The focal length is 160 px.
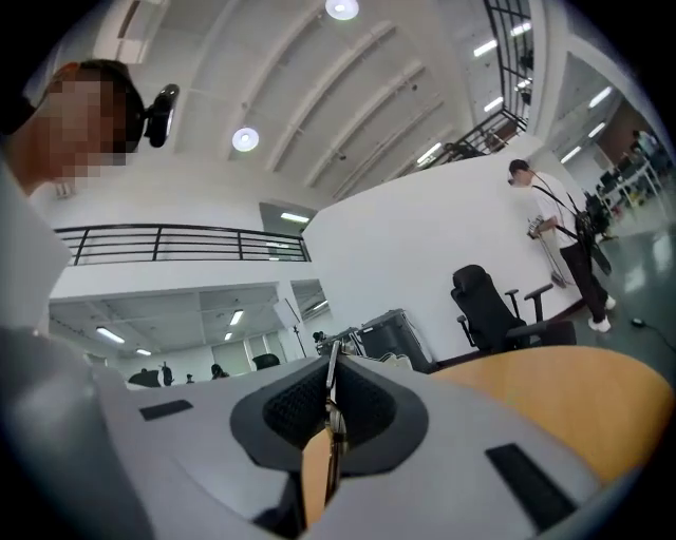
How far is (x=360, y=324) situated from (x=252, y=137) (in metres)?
4.191

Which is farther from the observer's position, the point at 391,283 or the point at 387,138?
the point at 387,138

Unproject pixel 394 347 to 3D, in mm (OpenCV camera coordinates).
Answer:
(632, 790, 1615)

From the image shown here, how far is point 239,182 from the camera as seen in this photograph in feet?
11.067

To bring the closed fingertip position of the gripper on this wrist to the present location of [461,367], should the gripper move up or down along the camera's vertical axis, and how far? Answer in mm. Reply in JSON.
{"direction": "down", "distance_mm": 357}

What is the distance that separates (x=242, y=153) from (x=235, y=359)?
264.22 inches

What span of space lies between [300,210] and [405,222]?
138.89 inches

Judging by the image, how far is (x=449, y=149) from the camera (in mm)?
2719

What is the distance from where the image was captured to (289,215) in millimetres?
5313

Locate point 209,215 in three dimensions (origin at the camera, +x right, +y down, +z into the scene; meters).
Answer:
(-2.531, -1.197, 2.591)

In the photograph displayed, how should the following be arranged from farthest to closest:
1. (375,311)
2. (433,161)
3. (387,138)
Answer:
1. (387,138)
2. (433,161)
3. (375,311)

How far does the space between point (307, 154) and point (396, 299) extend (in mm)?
4988

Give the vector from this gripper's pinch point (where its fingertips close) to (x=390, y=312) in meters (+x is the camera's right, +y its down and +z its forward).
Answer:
(0.687, 0.421, 1.844)

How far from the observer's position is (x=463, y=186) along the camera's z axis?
63.77 inches

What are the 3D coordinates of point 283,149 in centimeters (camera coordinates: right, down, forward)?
(-151.0, -360.2, 373.6)

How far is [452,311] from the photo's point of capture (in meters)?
1.779

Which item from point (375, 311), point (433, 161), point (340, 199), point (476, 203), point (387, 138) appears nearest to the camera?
point (476, 203)

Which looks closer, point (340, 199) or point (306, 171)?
point (306, 171)

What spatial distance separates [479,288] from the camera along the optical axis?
952mm

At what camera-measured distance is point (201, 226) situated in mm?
2343

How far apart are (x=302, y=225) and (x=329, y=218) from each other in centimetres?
307.9

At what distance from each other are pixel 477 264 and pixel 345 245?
2.096 m

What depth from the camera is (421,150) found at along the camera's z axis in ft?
16.633

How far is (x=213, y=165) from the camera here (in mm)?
3032

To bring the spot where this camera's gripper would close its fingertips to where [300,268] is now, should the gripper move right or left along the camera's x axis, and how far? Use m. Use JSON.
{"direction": "left", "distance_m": 0.746}

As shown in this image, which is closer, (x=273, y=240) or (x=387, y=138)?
(x=273, y=240)

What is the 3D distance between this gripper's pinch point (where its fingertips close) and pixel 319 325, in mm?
6687
